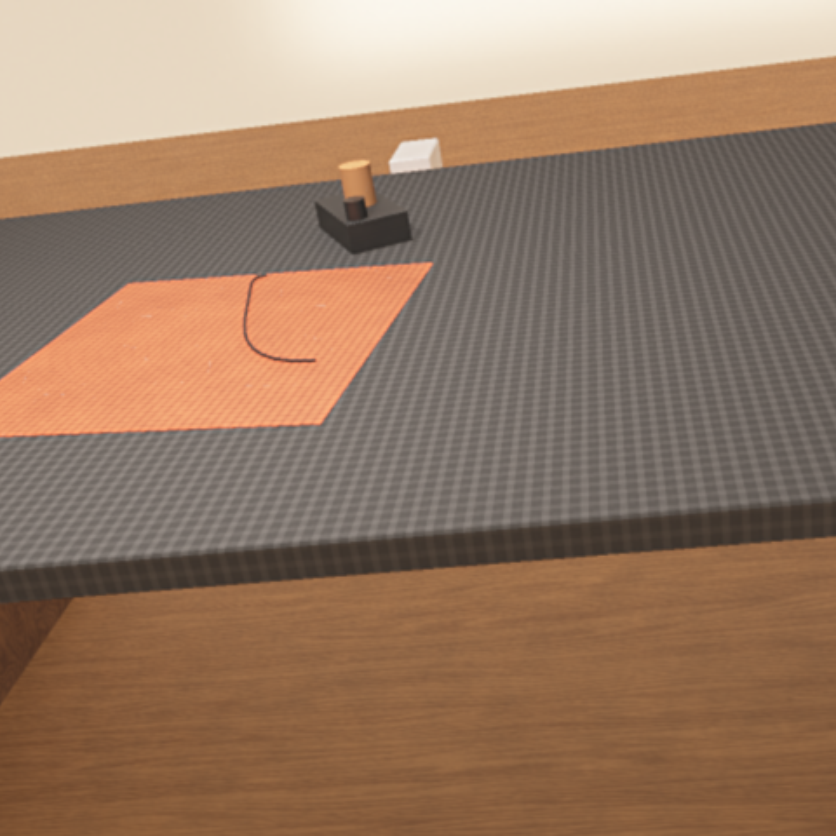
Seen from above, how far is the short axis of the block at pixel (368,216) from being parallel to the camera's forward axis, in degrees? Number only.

70

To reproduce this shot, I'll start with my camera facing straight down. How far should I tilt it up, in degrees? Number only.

65

